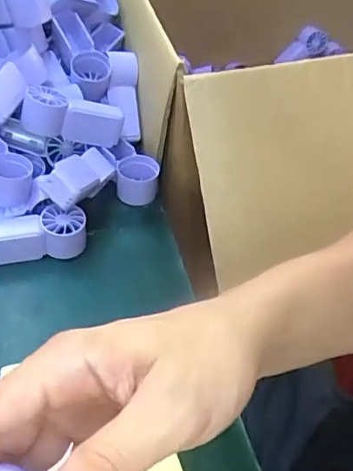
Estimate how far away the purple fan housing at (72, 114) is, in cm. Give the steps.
Endpoints: (22, 105), (121, 134)
Actual size ≈ 9.4 cm
Apparent size = √((121 − 22)² + (134 − 105)²) = 103 px
Focal length ≈ 520 px
Depth = focal length × actual size / apparent size = 520 × 9.4 / 103 = 47.5 cm
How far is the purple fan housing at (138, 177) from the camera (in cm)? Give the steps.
Endpoints: (138, 154), (138, 206)
Actual size ≈ 5.0 cm
Apparent size = 206 − 154 = 52 px
Depth = focal length × actual size / apparent size = 520 × 5.0 / 52 = 50.0 cm
